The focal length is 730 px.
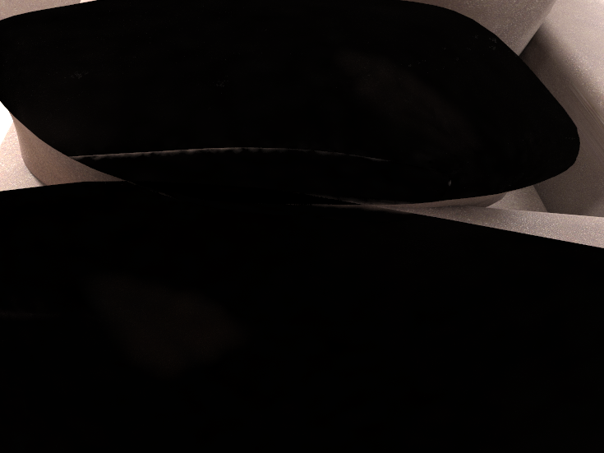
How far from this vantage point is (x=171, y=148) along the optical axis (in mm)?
1254

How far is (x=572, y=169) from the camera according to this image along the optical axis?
4.19ft

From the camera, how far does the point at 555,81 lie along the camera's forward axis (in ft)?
4.51

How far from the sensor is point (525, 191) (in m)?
1.34

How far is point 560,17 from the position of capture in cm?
154

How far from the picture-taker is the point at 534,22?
4.34 ft

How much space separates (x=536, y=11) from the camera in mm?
1266

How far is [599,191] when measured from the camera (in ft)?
3.87

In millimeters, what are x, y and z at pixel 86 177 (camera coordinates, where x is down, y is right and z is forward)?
(-62, -272, 933)

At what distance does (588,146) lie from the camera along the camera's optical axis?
4.03 feet
